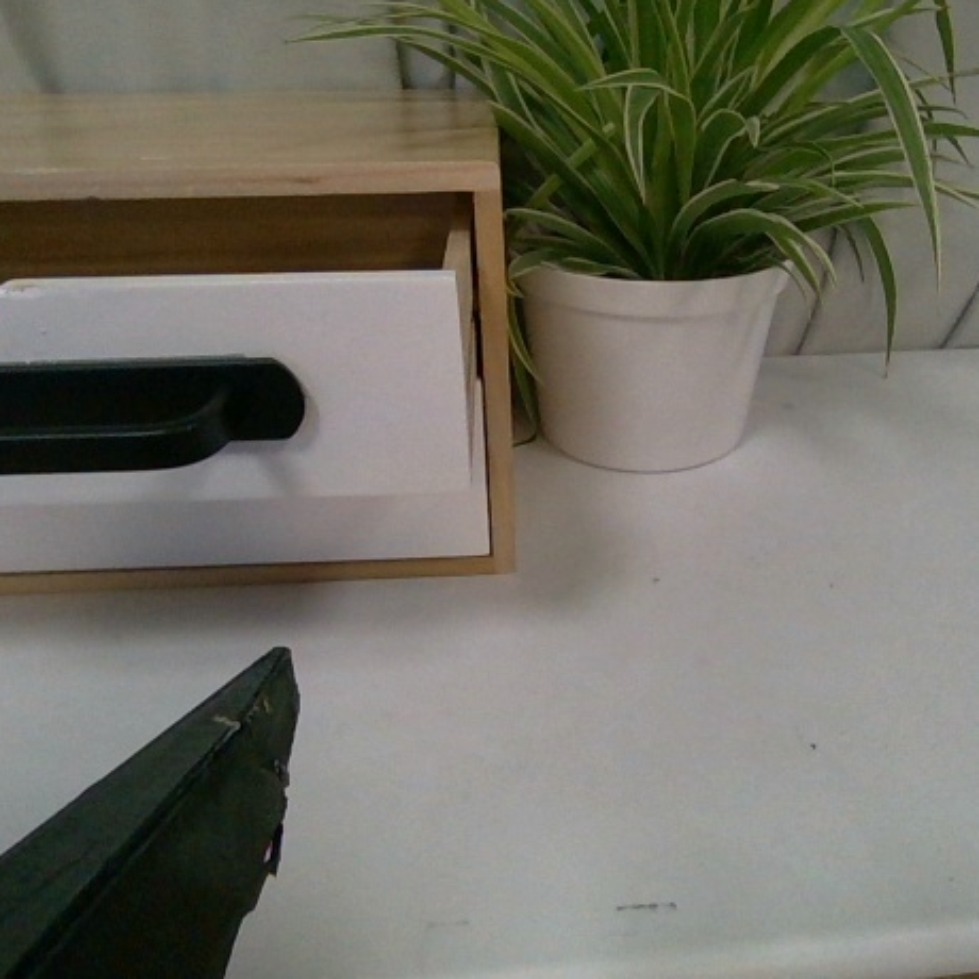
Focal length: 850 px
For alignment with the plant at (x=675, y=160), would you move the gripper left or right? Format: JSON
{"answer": "right"}

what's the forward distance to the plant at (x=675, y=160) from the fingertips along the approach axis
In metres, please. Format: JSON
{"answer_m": 0.389}

